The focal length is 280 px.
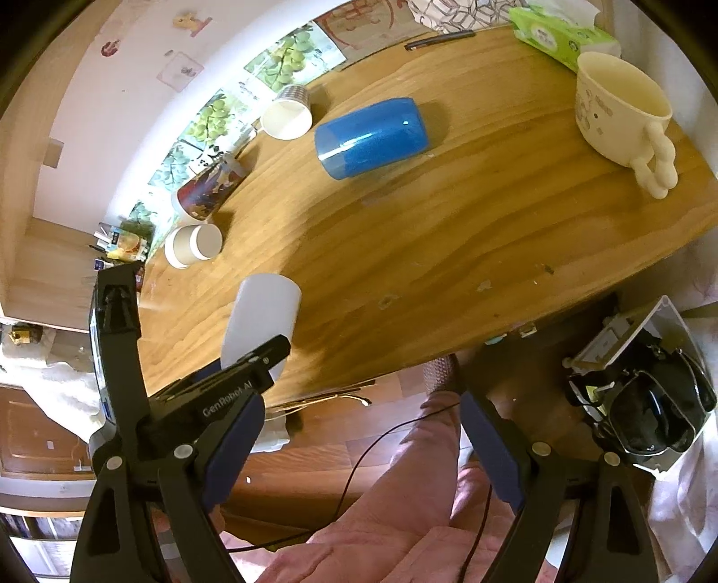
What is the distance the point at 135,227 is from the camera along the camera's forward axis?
21.95 inches

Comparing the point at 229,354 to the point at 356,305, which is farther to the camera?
the point at 356,305

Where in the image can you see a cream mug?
[622,112]

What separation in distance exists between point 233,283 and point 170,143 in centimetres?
41.2

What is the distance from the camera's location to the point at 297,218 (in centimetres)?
30.3

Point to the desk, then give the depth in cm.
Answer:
(471, 233), 20.7 cm

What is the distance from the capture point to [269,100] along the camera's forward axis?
0.407m

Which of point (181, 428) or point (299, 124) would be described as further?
point (299, 124)

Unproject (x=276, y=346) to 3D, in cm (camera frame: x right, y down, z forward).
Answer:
(-6.5, 2.2, 19.9)

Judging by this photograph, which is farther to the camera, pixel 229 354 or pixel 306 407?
pixel 306 407

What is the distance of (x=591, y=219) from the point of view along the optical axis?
15.7 cm

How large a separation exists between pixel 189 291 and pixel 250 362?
14.15 inches

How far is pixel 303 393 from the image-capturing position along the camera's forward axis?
0.263 metres

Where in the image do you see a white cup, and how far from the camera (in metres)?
(263, 314), 0.217 metres

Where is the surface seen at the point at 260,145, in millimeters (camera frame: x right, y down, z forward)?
(-175, -291, 382)

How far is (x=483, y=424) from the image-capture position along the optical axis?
9.0 centimetres

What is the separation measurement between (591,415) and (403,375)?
66.8 cm

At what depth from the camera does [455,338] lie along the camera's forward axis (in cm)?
20.3

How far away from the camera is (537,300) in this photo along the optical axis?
0.177 m

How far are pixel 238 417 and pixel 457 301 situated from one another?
174mm

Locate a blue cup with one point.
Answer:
[373, 137]
